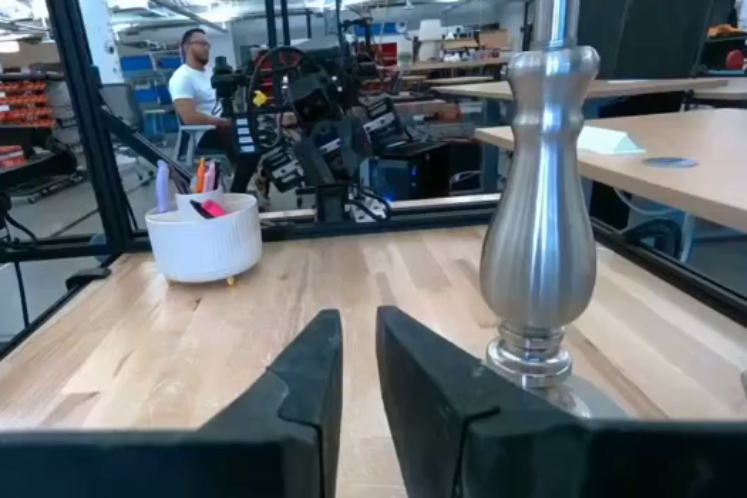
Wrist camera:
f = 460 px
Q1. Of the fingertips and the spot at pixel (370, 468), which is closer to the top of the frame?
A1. The fingertips.

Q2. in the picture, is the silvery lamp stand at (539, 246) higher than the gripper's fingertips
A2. Yes.

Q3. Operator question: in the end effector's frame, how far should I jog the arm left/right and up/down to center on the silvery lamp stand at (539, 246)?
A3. Right: 10.0 cm; down: 2.0 cm.

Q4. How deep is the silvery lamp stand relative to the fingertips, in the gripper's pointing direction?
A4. 11.7 cm.

